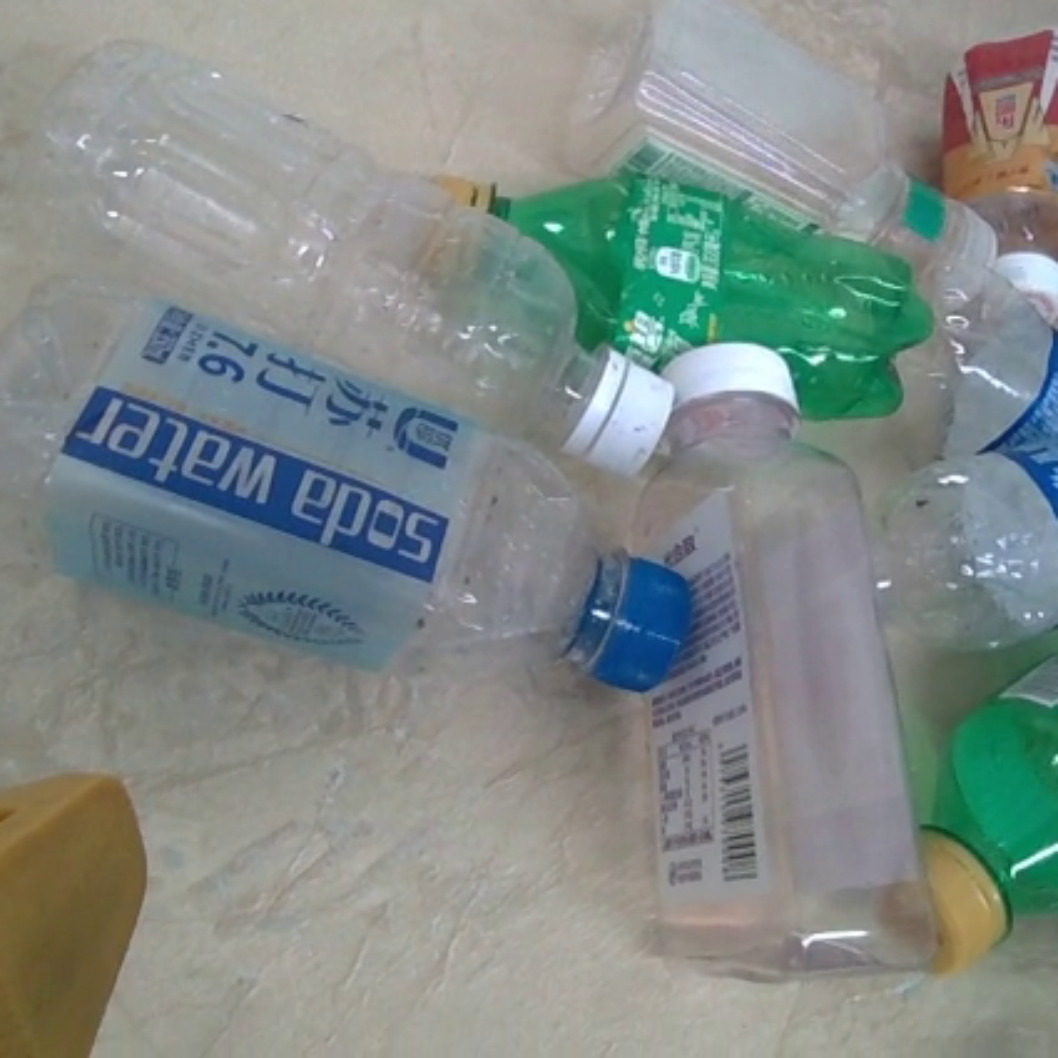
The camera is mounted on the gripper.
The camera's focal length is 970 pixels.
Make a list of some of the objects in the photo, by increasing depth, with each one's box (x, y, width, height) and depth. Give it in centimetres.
clear plastic bottle: [632, 344, 302, 634]; 20.2 cm
clear plastic bottle: [45, 42, 627, 433]; 21.8 cm
green plastic bottle: [441, 174, 493, 247]; 29.0 cm

